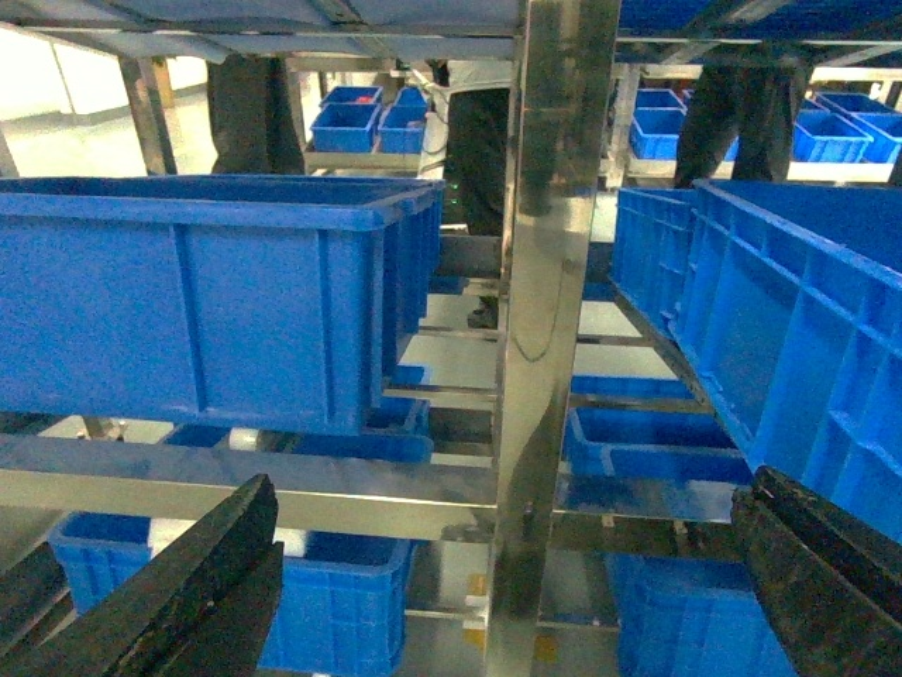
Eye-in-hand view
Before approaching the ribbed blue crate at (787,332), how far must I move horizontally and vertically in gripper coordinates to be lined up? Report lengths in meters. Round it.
right 0.20 m, then down 0.10 m
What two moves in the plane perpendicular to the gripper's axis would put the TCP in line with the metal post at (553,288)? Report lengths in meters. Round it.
right 0.04 m, then down 0.06 m
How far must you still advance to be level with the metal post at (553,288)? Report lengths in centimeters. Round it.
21 cm
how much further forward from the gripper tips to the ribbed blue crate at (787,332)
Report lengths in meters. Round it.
0.24 m
